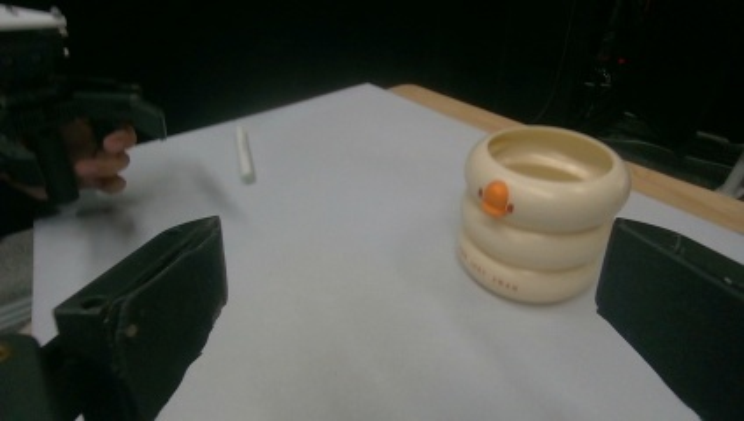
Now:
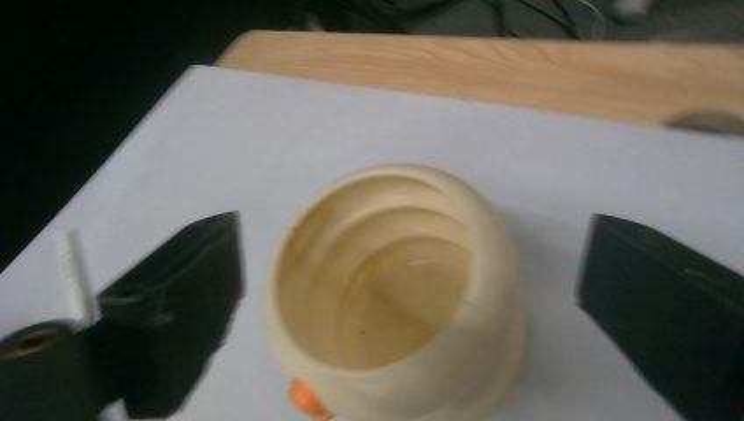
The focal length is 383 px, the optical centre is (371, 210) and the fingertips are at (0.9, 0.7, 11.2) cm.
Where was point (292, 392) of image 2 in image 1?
[490, 186]
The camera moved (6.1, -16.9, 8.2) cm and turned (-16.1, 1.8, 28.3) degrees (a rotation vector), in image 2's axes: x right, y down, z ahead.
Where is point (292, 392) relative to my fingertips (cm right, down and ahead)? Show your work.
In image 1: (490, 186)
Lens distortion: small
With the camera's turn undone = (490, 186) rotated by (16.1, -1.8, -28.3) degrees = (432, 22)
Parallax in y = 22 - 392 = -370 px
Pixels from centre = 22 - 210 = -188 px
Depth = (focal length * move down - pixels from centre * move ahead) / parallax = (383 * (-16.9) - (-188) * 8.2) / (-370) = (-6472.7 - (-1541.6)) / (-370) = -4931.1 / (-370) = 13.3 cm
Right of the camera = (x - centre x) * depth / focal length = (292 - 371) * 13.3 / 383 = -2.7 cm
Down from the camera = (y - centre y) * depth / focal length = (392 - 210) * 13.3 / 383 = 6.3 cm
Offset = (right, down, depth) - fingertips = (-2.7, 6.3, 13.3) - (0.9, 0.7, 11.2) = (-3.6, 5.6, 2.1) cm
Between the fingers? no
